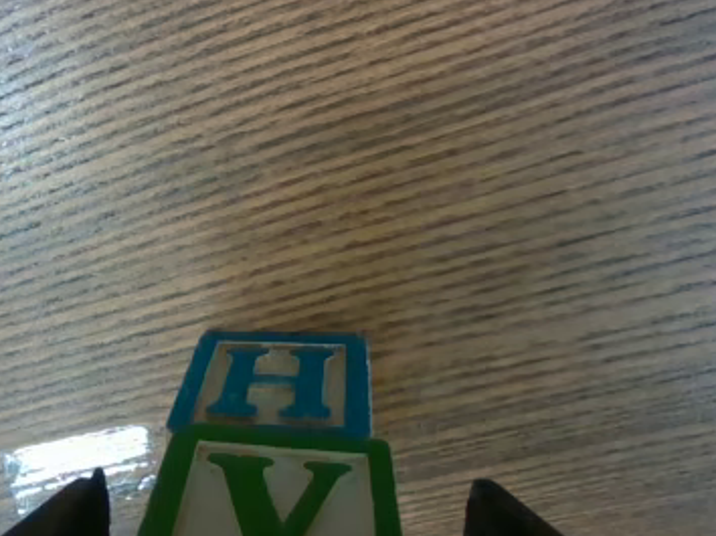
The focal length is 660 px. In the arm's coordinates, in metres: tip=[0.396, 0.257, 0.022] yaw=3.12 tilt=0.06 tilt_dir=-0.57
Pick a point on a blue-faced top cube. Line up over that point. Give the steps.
Blue-faced top cube: pixel (272, 379)
Spot straight below the gripper: (293, 387)
Error right in the image ≈ -0.002 m
Error up in the image ≈ 0.014 m
Image right, in the arm's axes = (cos(yaw), sin(yaw)) = (cos(3.12), sin(3.12)) = (-1.000, 0.022)
Image up, in the arm's axes = (-sin(yaw), cos(yaw)) = (-0.022, -1.000)
Move = error right × image right + error up × image up = -0.002 × (-1.000, 0.022) + 0.014 × (-0.022, -1.000) = (0.002, -0.014) m
Target = tip + move = (0.396, 0.257) + (0.002, -0.014) = (0.398, 0.243) m
Distance to move = √(0.002² + (-0.014)²) = 0.014 m
Lined up before moving (within 0.02 m)? 0.014 < 0.02, so yes
